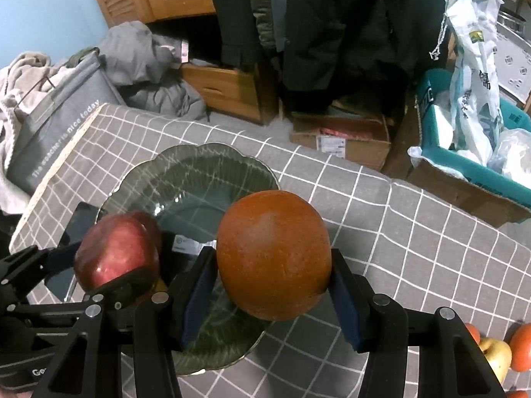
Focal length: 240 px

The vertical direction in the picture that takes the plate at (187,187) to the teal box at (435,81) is up.
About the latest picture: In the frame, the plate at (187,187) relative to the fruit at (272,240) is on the left.
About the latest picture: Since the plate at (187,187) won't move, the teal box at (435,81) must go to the left in the image to meet it.
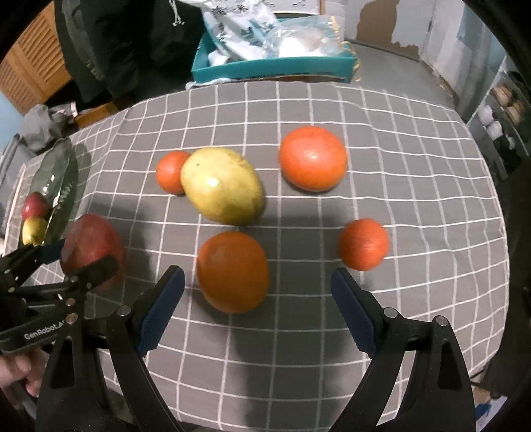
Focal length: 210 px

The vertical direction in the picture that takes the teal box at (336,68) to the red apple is down.
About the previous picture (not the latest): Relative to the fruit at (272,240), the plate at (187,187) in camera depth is farther.
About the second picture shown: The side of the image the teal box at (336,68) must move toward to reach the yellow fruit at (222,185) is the left.
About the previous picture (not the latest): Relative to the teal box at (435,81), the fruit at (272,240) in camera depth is closer.
